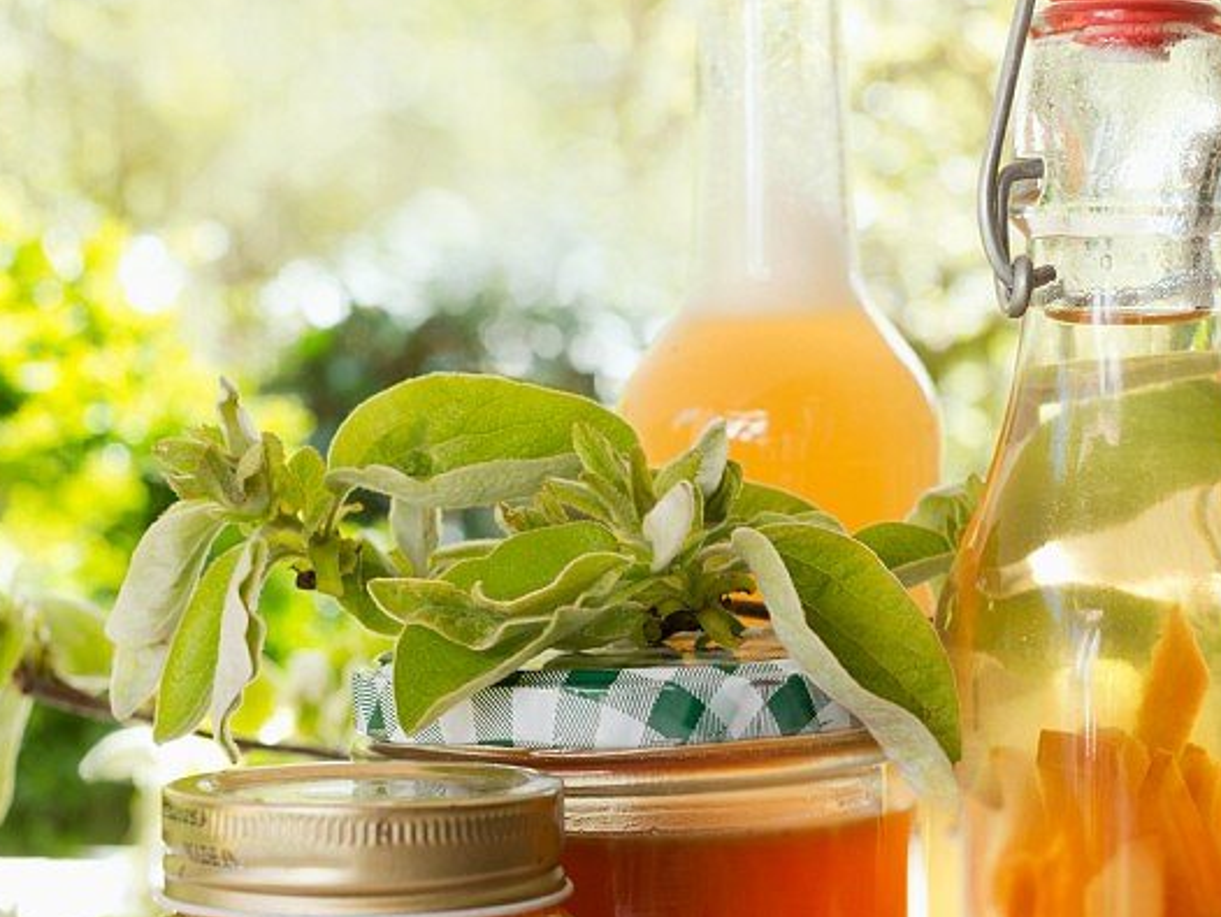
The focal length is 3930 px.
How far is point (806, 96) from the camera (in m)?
0.758
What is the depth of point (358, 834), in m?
0.571
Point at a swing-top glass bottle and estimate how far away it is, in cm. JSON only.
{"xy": [1138, 530], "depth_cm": 64.7}
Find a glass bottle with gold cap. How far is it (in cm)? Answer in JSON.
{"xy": [778, 200], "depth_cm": 76.0}
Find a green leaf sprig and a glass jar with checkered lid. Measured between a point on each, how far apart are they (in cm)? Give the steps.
Green leaf sprig: at (528, 565), depth ≈ 65.4 cm
Glass jar with checkered lid: at (706, 864), depth ≈ 63.7 cm
Difference in the image plane ≈ 5.7 cm
Depth difference = 65.4 - 63.7 = 1.7 cm
Total distance = √(difference in the image plane² + depth difference²) = √(5.7² + 1.7²) = 5.9 cm
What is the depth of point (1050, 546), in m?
0.653
